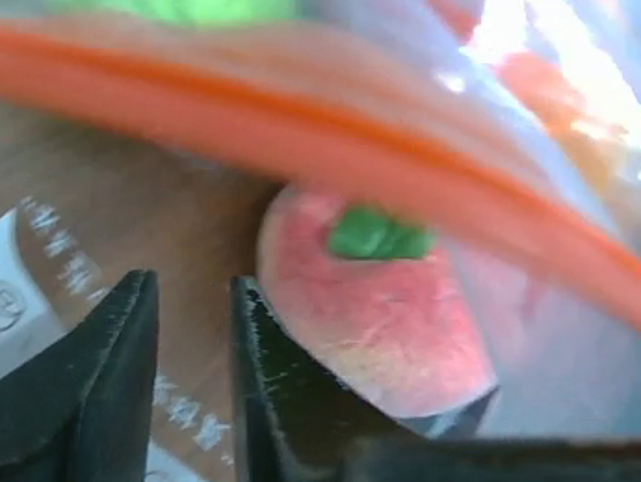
If this photo were rotated 90 degrees counterclockwise, would the orange-red zip strip near (184, 105) end up nearer the bottom or top? Answer: bottom
If the robot grabbed the orange-red zip strip near (184, 105) when it meant to grab the pink peach near (370, 317), did it err to the left or right? Answer: left
If this image loads line by line from the top down, which of the orange-red zip strip near (184, 105) or the pink peach near (370, 317) appears on screen first? Answer: the orange-red zip strip
